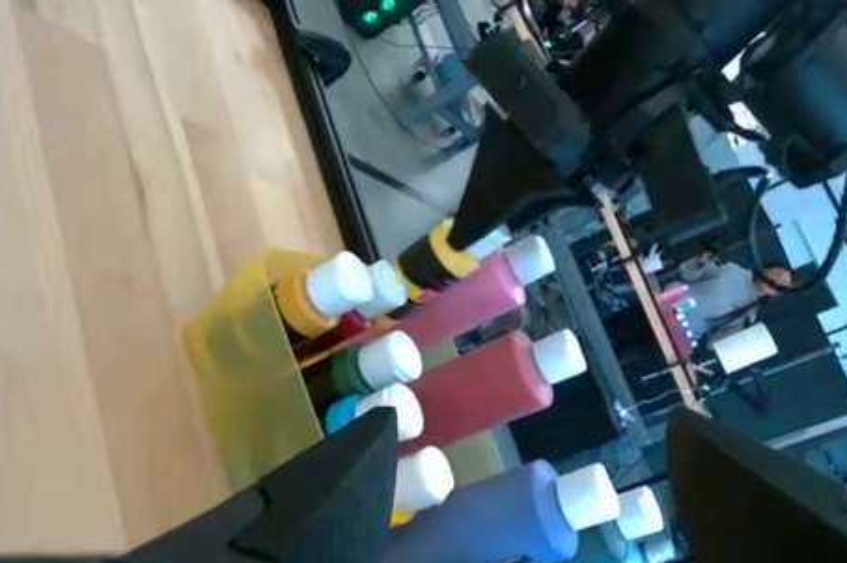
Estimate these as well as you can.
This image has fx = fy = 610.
> teleop here, will the white cap at (586, 494) fit between the pads at 40 millimetres open? True or false?
True.
> Depth reading at the yellow bottle at (424, 481)?
280 millimetres.
